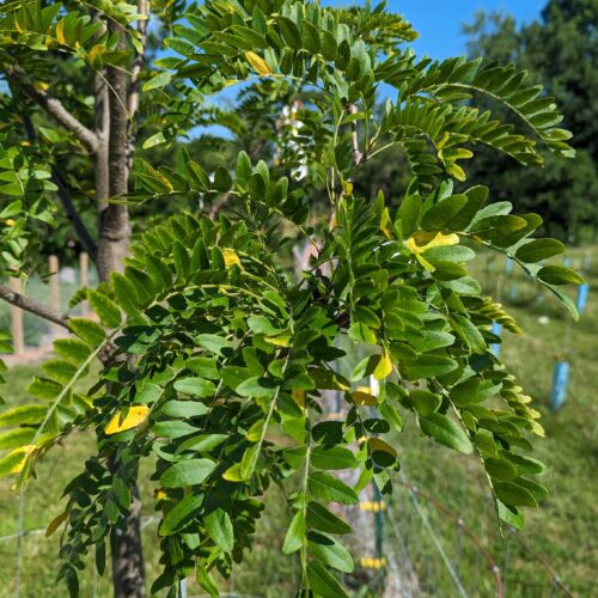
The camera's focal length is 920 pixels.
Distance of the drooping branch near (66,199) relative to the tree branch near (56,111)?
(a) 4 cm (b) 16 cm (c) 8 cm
(c)
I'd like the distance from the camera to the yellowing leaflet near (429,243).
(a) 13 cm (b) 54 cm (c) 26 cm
(b)
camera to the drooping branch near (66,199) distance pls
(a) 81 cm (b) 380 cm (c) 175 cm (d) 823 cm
(a)
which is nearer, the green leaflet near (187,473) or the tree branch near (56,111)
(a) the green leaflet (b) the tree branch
(a)
